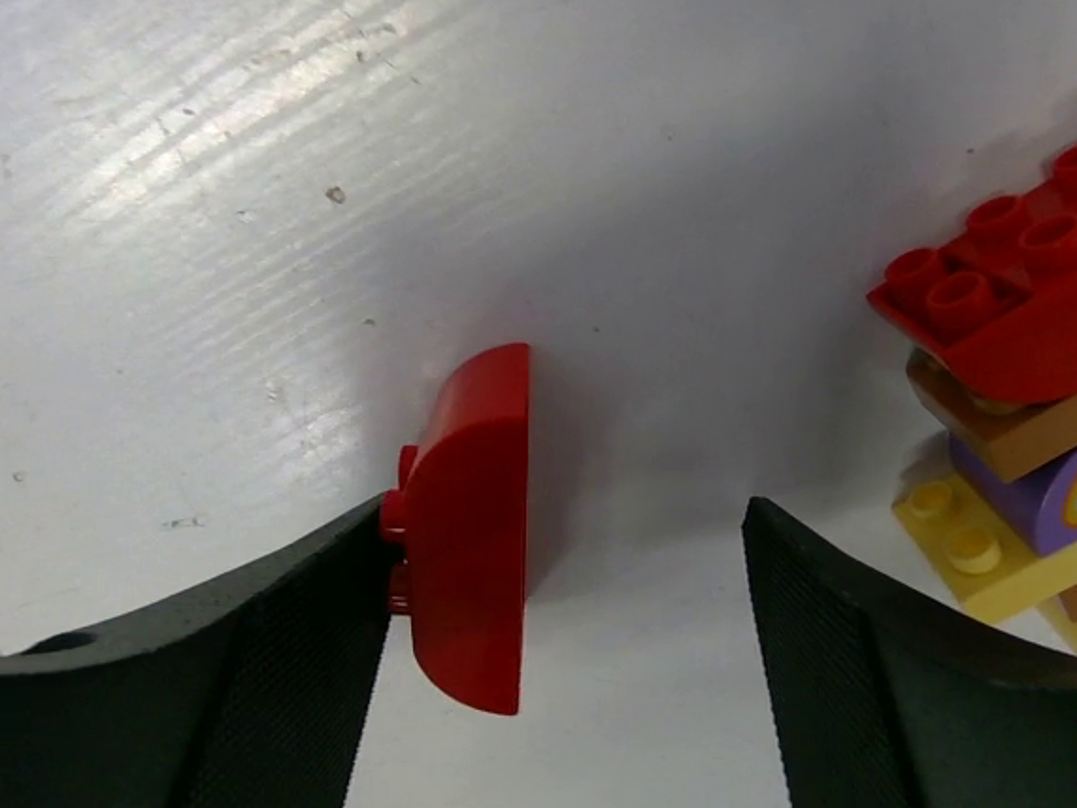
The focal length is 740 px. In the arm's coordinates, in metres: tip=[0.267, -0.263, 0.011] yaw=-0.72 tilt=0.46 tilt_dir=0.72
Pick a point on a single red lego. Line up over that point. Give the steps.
Single red lego: at (472, 529)
Spot straight below the gripper: (571, 498)
Error right in the image ≈ -0.016 m
Error up in the image ≈ 0.014 m, after correcting for the viewing angle (in raw pixels, the point is below the landing spot)
Image right, in the arm's axes = (cos(yaw), sin(yaw)) = (cos(-0.72), sin(-0.72)) = (0.752, -0.659)
Image up, in the arm's axes = (-sin(yaw), cos(yaw)) = (0.659, 0.752)
Move = error right · image right + error up · image up = -0.016 · (0.752, -0.659) + 0.014 · (0.659, 0.752) = (-0.003, 0.021) m
New position = tip + move = (0.267, -0.263) + (-0.003, 0.021) = (0.264, -0.242) m
Length of the move = √((-0.003)² + 0.021²) = 0.021 m
Lined up already (within 0.02 m)? 0.021 ≥ 0.02, so no
